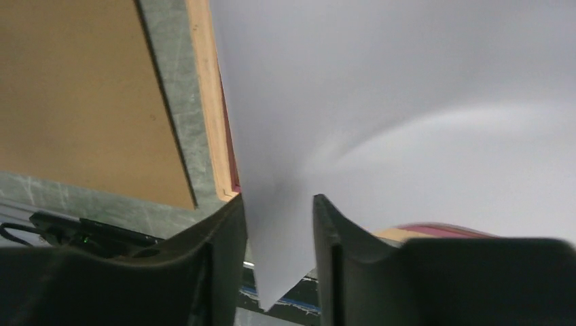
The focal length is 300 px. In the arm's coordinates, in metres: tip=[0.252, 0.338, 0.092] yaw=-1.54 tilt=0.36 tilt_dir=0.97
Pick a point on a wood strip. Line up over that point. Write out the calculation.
Wood strip: at (208, 73)
Where the gripper would land: (301, 157)
Error right in the image ≈ -0.065 m
Error up in the image ≈ 0.038 m
Image right, in the arm's axes = (cos(yaw), sin(yaw)) = (cos(-1.54), sin(-1.54)) = (0.031, -1.000)
Image up, in the arm's axes = (-sin(yaw), cos(yaw)) = (1.000, 0.031)
Move = error right · image right + error up · image up = -0.065 · (0.031, -1.000) + 0.038 · (1.000, 0.031) = (0.036, 0.066) m
Target = tip + move = (0.252, 0.338) + (0.036, 0.066) = (0.288, 0.404) m
Length of the move = √(0.036² + 0.066²) = 0.075 m
Lined up before moving (within 0.02 m)? 0.075 ≥ 0.02, so no
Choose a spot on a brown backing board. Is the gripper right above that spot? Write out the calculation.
Brown backing board: at (87, 137)
Where the gripper would land: (301, 157)
Error right in the image ≈ -0.217 m
Error up in the image ≈ -0.044 m, after correcting for the viewing angle (in raw pixels, the point is above the landing spot)
Image right, in the arm's axes = (cos(yaw), sin(yaw)) = (cos(-1.54), sin(-1.54)) = (0.031, -1.000)
Image up, in the arm's axes = (-sin(yaw), cos(yaw)) = (1.000, 0.031)
Move = error right · image right + error up · image up = -0.217 · (0.031, -1.000) + (-0.044) · (1.000, 0.031) = (-0.051, 0.216) m
Target = tip + move = (0.252, 0.338) + (-0.051, 0.216) = (0.201, 0.554) m
Length of the move = √((-0.051)² + 0.216²) = 0.222 m
Lined up (within 0.02 m)? 0.222 ≥ 0.02, so no
